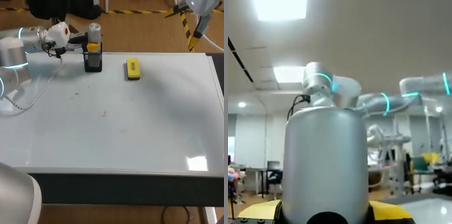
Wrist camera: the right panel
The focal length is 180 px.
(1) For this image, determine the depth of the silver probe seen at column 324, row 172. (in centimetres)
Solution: It's 7.9 cm away.
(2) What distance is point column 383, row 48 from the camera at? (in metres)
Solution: Around 2.663 m.
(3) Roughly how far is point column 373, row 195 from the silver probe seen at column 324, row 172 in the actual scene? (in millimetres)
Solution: Approximately 4300 mm.
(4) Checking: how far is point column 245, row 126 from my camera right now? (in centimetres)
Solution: Close to 454.9 cm.
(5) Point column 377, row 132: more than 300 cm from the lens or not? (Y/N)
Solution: N
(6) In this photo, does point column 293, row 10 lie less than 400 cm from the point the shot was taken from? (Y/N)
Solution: Y
